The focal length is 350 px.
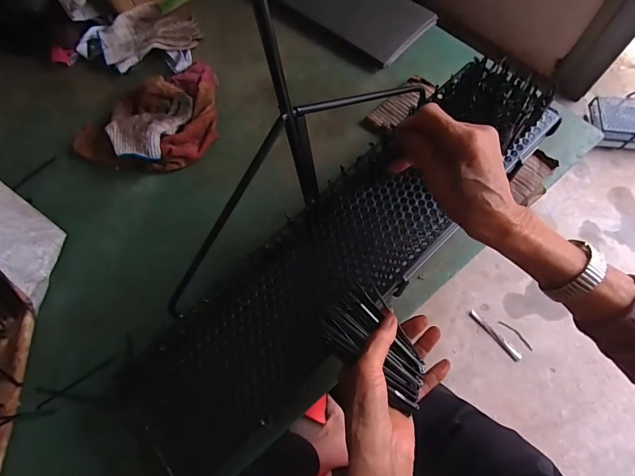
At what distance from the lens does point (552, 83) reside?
1287 mm

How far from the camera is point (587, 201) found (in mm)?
1158

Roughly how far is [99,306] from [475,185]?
492 mm

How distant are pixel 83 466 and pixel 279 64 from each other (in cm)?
51.0

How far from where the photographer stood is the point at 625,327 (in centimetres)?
28.5

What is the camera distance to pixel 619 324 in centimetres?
28.8

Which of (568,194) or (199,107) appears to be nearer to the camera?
(199,107)

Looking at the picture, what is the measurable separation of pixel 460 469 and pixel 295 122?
0.43 metres

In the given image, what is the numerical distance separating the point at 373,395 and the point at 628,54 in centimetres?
188.7

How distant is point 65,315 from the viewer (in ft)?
1.59

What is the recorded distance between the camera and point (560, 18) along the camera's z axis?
1158 mm

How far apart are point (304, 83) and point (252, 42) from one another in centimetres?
13.9

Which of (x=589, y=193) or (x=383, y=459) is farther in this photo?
(x=589, y=193)

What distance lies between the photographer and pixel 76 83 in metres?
0.66

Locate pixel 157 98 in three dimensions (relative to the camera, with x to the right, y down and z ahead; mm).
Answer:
(-269, -235, 581)

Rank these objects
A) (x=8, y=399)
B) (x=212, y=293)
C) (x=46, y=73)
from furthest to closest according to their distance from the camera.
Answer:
1. (x=46, y=73)
2. (x=8, y=399)
3. (x=212, y=293)

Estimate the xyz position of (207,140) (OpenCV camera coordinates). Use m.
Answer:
(-0.182, -0.162, 0.575)

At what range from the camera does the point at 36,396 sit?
0.45 m

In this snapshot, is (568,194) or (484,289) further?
(568,194)

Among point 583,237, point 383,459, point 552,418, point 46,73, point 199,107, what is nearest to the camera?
point 383,459

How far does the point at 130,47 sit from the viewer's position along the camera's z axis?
66.0cm

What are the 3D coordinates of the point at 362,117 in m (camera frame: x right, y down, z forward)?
(0.075, -0.200, 0.578)

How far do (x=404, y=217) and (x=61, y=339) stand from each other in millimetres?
481
